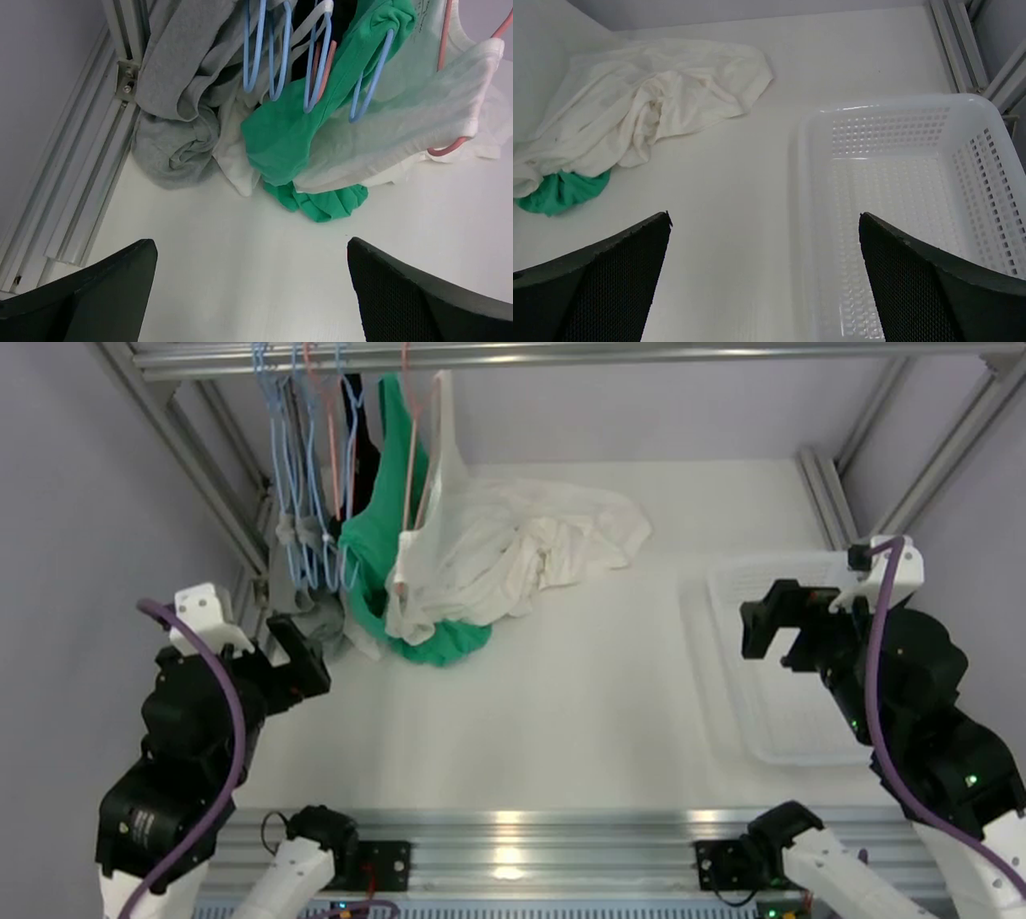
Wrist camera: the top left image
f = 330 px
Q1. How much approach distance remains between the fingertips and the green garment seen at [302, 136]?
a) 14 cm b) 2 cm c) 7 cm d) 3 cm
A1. a)

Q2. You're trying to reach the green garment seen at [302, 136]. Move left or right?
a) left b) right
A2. b)

